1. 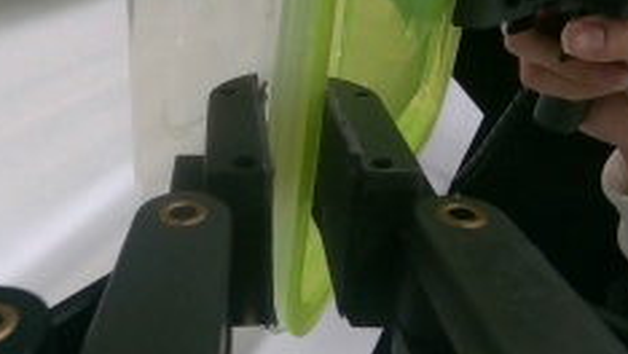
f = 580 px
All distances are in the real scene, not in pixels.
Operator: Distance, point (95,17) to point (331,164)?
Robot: 246 millimetres.
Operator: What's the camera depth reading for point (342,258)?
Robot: 92 millimetres.
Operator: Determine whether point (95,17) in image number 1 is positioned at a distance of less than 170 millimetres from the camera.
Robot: No.
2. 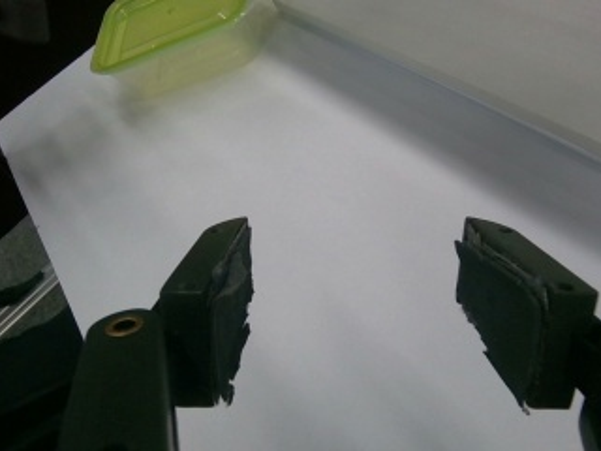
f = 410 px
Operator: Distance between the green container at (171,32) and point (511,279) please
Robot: 356 millimetres.
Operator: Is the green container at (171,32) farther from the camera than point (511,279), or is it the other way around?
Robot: The green container at (171,32).
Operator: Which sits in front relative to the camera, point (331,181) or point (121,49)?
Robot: Point (331,181).
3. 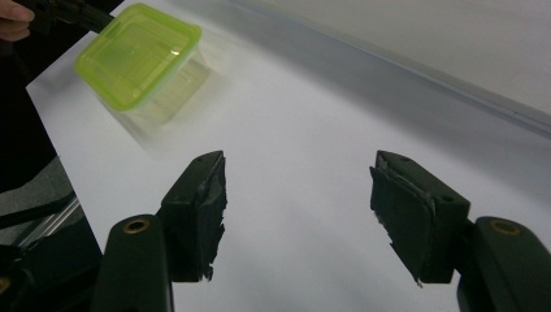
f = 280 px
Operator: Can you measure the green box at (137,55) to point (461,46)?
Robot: 300 millimetres.
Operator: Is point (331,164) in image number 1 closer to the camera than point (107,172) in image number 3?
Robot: Yes.
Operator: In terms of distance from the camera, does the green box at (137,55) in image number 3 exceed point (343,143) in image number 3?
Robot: Yes.
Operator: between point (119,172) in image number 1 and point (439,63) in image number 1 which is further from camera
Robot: Point (119,172) in image number 1.
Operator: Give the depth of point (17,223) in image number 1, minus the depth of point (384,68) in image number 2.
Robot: -83 millimetres.
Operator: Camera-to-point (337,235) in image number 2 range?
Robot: 252 millimetres.
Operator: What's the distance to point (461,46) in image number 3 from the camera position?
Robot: 213 millimetres.
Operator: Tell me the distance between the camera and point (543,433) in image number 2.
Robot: 170 millimetres.
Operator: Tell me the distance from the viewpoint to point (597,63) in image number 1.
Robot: 283 millimetres.
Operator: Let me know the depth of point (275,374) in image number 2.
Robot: 225 millimetres.
